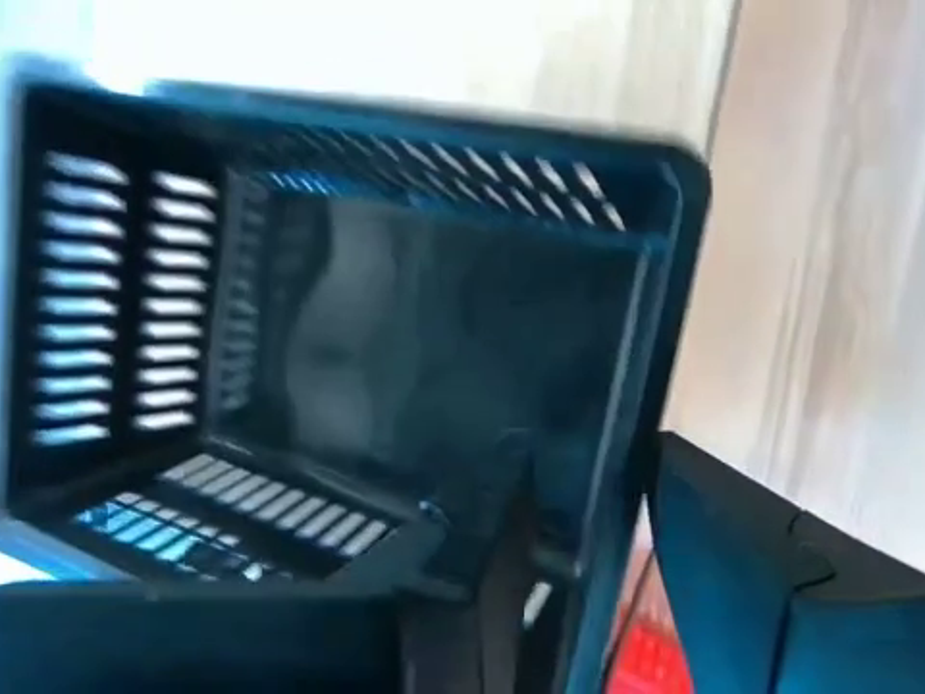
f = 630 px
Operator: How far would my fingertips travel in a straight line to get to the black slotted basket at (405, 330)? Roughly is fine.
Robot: 9 centimeters
